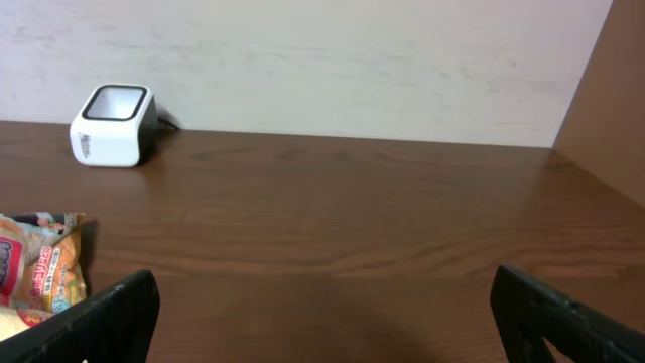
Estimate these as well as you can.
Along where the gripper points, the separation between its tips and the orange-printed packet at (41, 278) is 13cm.
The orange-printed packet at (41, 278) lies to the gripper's left.
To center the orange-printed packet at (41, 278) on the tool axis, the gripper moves 22cm left and 11cm down.
